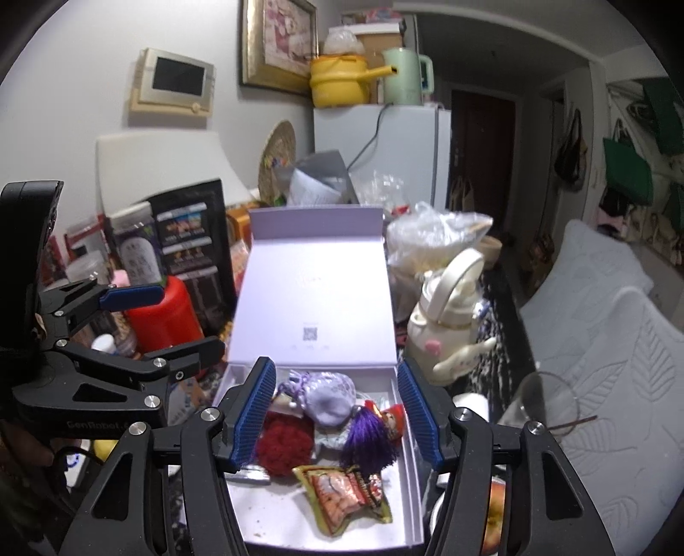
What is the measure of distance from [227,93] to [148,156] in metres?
0.319

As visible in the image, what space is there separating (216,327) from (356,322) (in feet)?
0.819

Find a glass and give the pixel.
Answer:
(539, 402)

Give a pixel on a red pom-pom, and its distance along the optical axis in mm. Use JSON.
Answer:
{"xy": [284, 445], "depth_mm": 236}

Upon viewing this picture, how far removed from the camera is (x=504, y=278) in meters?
0.620

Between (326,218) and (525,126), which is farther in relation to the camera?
(525,126)

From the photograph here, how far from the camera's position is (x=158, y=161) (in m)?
0.409

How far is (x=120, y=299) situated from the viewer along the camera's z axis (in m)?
0.153

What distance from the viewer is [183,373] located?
4.49 inches

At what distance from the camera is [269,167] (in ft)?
1.887

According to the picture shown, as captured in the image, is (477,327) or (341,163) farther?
(341,163)

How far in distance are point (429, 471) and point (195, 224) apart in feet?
1.543

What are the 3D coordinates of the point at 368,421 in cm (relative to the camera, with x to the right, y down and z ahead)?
(3.1, 12.6, 23.4)

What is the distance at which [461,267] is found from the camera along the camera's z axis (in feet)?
0.843

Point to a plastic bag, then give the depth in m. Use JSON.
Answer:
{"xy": [432, 244], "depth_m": 0.377}

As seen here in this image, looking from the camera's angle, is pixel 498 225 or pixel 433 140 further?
pixel 498 225

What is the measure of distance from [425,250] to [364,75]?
73.0 centimetres

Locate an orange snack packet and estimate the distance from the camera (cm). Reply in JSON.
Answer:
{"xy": [346, 496], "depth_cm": 18.6}

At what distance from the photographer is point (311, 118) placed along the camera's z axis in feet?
3.211

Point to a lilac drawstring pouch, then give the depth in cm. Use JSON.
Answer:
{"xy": [325, 394], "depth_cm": 25.7}

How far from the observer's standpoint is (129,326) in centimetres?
27.7

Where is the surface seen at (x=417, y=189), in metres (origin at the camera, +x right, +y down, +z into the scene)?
(0.293, -0.373, 0.875)

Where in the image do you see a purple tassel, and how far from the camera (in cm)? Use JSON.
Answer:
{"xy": [370, 436], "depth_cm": 22.4}
